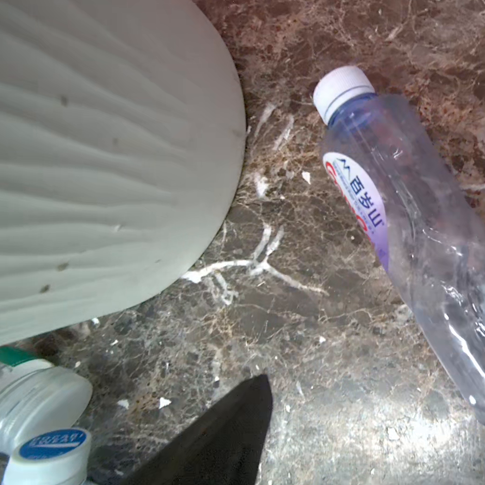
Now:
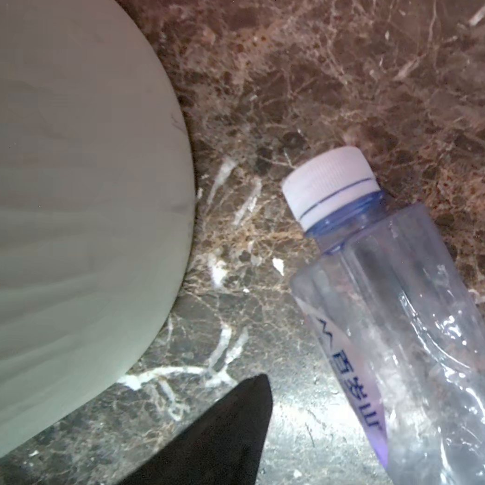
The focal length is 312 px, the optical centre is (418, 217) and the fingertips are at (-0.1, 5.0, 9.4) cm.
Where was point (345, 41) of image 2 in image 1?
[351, 18]
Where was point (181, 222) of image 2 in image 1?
[236, 144]
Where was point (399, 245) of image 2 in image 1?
[393, 110]
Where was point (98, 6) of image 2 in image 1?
[184, 4]
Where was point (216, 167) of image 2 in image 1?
[261, 110]
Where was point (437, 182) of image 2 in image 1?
[419, 107]
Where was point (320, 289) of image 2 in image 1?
[341, 140]
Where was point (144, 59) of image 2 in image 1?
[214, 36]
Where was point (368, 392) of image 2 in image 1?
[374, 201]
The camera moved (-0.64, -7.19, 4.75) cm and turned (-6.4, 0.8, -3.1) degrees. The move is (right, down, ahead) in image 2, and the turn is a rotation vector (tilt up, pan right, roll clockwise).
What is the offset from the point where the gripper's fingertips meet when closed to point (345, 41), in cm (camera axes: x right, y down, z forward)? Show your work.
In image 1: (351, 18)
Lens distortion: small, but non-square pixels can throw off triangulation
Depth ≈ 14.1 cm
Right of the camera ≈ -3.4 cm
Down from the camera ≈ -7.4 cm
Offset = (right, down, depth) - fingertips = (-3.4, -7.4, 14.1) - (-0.1, 5.0, 9.4) = (-3.3, -12.4, 4.7) cm
Between the fingers? no
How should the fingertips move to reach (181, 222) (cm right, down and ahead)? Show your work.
In image 1: (236, 144)
Lens distortion: small
Corrected for the turn = (236, 144) rotated by (6.4, -0.8, 3.1) degrees = (229, 95)
Parallax in y = 95 - 222 = -127 px
Pixels from centre = 95 - 217 = -122 px
Depth = (focal length × move down - pixels from centre × move ahead) / parallax = (312 × (-7.19) - (-122) × 4.75) / (-127) = (-2243.28 - (-579.5)) / (-127) = -1663.78 / (-127) = 13.1 cm
Right of the camera = (x - centre x) × depth / focal length = (181 - 418) × 13.1 / 312 = -10.0 cm
Down from the camera = (y - centre y) × depth / focal length = (222 - 217) × 13.1 / 312 = 0.2 cm
Offset = (right, down, depth) - fingertips = (-10.0, 0.2, 13.1) - (-0.1, 5.0, 9.4) = (-9.9, -4.8, 3.7) cm
Between the fingers? no
